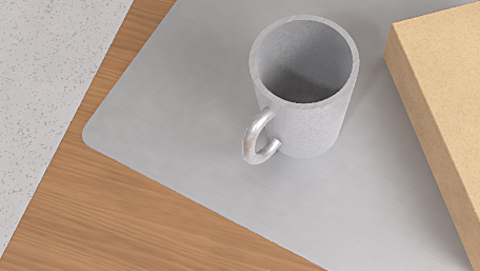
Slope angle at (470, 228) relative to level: 90 deg
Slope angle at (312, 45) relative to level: 87 deg
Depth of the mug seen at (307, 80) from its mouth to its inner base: 10.4 cm
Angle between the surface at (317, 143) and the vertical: 4 deg
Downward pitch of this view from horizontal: 65 deg
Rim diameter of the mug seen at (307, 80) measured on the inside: 7.2 cm
